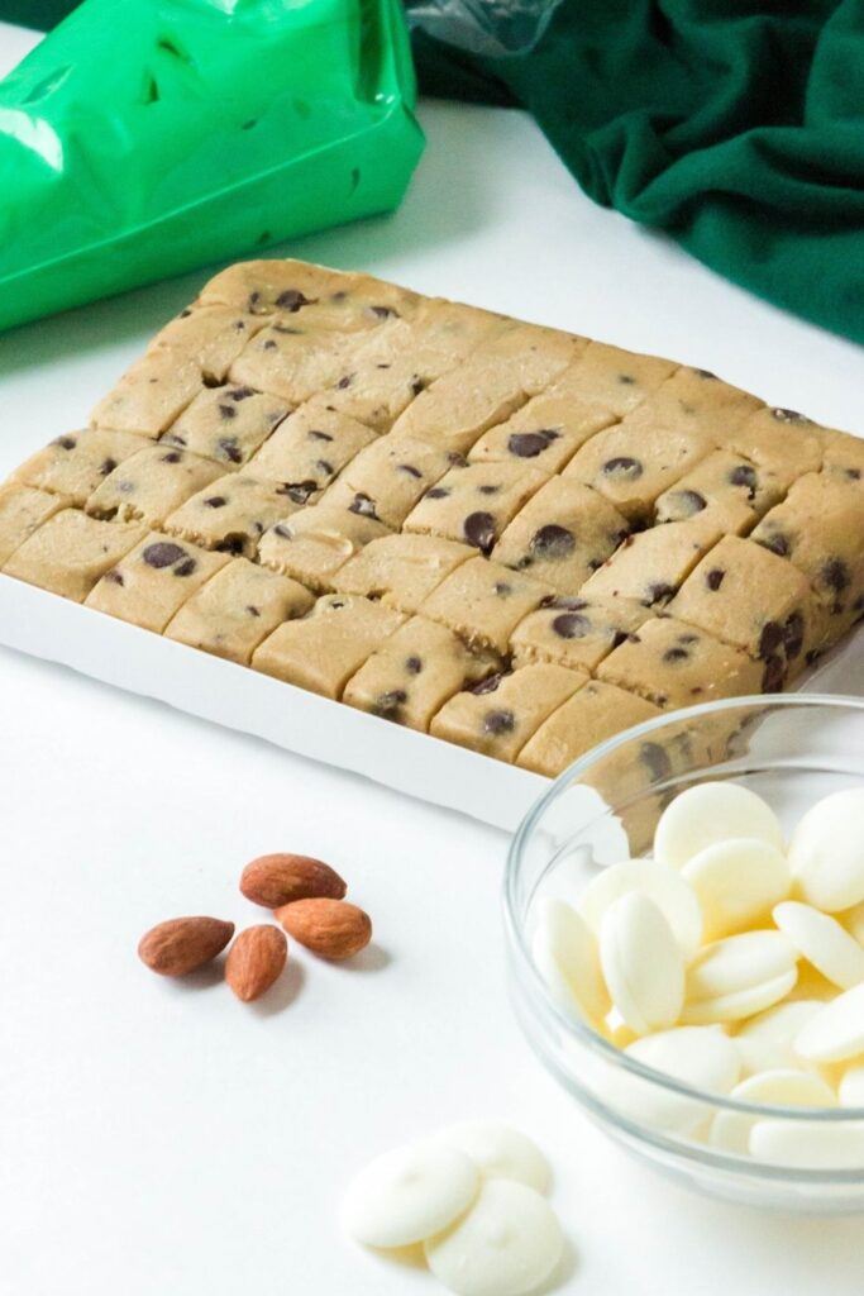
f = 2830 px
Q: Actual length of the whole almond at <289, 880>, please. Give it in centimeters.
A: ~2.3 cm
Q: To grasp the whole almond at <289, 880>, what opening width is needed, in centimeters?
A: ~1.1 cm
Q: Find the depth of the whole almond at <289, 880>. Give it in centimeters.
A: ~64.4 cm
